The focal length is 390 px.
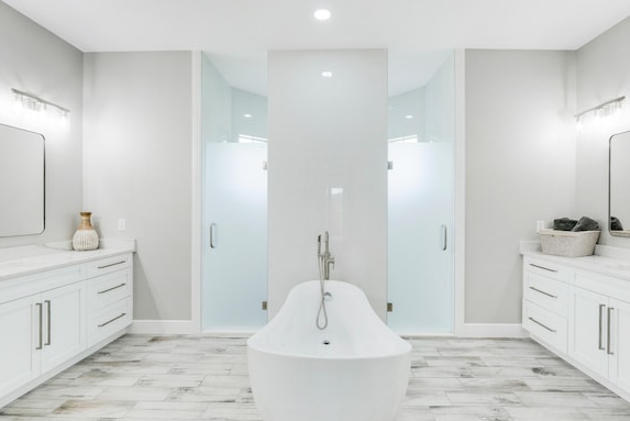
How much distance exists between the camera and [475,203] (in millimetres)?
3420

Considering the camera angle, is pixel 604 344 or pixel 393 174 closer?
pixel 604 344

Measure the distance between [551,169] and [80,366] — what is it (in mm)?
4140

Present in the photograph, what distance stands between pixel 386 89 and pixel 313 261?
1.65 m

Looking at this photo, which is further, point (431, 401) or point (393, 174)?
point (393, 174)

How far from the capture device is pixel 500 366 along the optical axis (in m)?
2.82

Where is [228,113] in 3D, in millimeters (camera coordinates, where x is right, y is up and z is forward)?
(-903, 1012, 4081)

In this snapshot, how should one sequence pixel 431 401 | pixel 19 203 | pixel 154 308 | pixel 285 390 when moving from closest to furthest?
pixel 285 390 → pixel 431 401 → pixel 19 203 → pixel 154 308

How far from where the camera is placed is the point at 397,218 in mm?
3660

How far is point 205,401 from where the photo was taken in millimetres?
2396

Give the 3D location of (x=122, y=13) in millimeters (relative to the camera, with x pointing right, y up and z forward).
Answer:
(-1403, 1439, 2879)

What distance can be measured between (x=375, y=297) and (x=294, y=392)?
76.1 inches

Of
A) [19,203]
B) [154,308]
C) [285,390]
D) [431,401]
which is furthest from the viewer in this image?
[154,308]

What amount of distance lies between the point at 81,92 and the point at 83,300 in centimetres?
192

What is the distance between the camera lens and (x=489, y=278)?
3414 millimetres

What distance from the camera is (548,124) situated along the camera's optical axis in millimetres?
3388

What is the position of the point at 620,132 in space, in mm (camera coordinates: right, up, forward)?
(2292, 585, 2819)

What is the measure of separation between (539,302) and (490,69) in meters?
2.06

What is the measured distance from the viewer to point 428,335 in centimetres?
347

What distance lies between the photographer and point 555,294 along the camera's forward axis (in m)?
2.86

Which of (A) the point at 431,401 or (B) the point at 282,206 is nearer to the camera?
(A) the point at 431,401

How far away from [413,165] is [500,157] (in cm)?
76

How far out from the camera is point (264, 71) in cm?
385
